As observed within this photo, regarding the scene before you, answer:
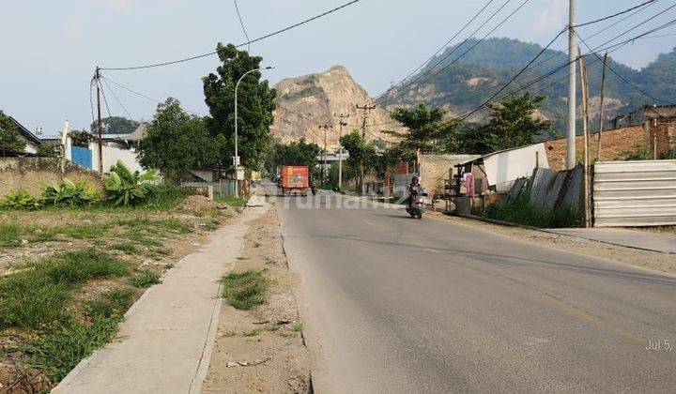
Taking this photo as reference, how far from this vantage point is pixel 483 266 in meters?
10.7

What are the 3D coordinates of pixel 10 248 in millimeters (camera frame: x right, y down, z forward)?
(-6305, 986, 10875)

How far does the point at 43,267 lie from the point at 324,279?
440cm

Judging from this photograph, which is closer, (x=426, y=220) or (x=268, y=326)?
(x=268, y=326)

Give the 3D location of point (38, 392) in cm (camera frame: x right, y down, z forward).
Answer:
(-248, 162, 468)

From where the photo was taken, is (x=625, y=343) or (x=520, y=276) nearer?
(x=625, y=343)

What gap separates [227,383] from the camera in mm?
4910

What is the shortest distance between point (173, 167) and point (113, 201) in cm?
1118

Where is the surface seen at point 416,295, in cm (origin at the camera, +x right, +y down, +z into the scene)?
(114, 142, 818)

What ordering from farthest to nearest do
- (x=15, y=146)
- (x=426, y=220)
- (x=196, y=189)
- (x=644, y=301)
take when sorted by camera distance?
(x=15, y=146), (x=196, y=189), (x=426, y=220), (x=644, y=301)

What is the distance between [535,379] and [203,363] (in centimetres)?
288

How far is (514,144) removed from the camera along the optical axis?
1789 inches

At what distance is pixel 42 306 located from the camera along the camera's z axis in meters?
6.29

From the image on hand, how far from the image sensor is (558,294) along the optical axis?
7988 mm

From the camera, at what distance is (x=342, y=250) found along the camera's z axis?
45.4 ft

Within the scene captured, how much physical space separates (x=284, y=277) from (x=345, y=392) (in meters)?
5.65

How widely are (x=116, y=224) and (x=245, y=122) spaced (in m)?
26.9

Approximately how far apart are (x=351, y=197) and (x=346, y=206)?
1837cm

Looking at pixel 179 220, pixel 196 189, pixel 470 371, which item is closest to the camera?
pixel 470 371

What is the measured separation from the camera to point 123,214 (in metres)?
22.0

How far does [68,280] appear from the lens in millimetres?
7910

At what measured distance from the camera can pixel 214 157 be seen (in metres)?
38.9
